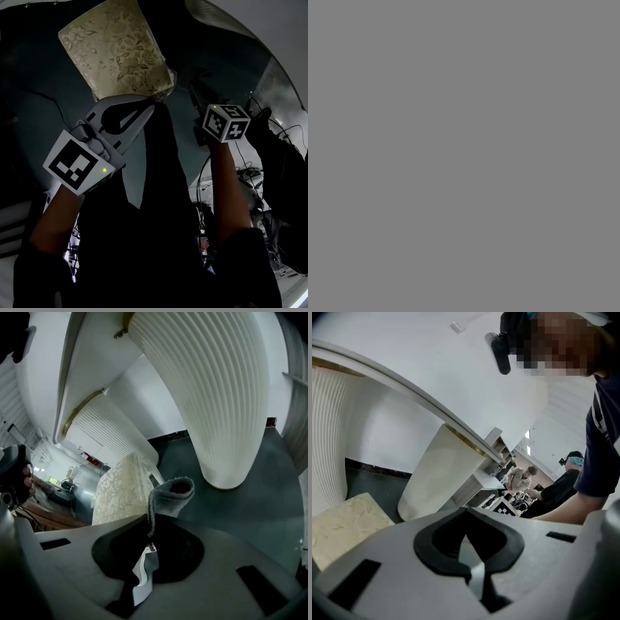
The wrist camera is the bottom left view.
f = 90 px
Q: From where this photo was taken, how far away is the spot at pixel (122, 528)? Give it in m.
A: 0.067
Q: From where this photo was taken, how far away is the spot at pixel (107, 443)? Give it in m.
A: 0.507
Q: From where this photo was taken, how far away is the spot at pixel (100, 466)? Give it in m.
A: 1.761
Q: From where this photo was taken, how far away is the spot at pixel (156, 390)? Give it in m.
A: 0.531
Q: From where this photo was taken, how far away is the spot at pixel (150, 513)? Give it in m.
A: 0.097
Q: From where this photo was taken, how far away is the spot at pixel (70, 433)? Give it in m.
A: 0.392
